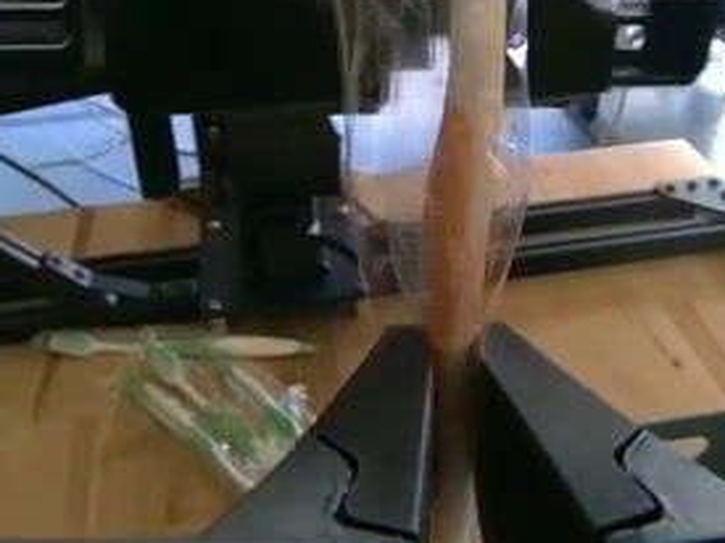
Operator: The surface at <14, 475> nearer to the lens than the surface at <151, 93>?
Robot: No.
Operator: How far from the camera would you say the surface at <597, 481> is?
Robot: 66 mm.
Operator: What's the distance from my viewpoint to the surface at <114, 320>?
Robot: 616 mm.
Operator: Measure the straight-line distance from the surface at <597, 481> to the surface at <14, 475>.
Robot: 514 mm.
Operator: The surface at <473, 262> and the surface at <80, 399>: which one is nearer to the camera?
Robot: The surface at <473, 262>.
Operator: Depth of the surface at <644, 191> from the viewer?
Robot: 723 mm.
